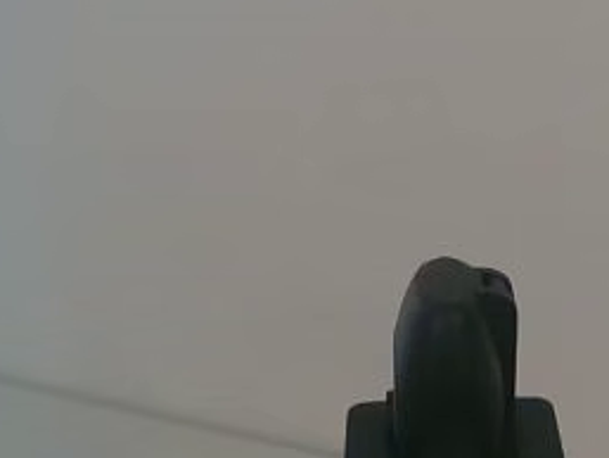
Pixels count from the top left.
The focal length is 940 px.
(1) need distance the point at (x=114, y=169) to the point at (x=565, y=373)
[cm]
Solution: 34.8 cm or so.
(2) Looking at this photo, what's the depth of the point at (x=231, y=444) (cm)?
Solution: About 65.0 cm.
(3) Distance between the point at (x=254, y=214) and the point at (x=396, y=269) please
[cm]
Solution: About 10.7 cm apart.
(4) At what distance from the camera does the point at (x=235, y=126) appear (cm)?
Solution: That's 60.9 cm.
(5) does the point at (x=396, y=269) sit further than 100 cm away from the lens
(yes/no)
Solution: no
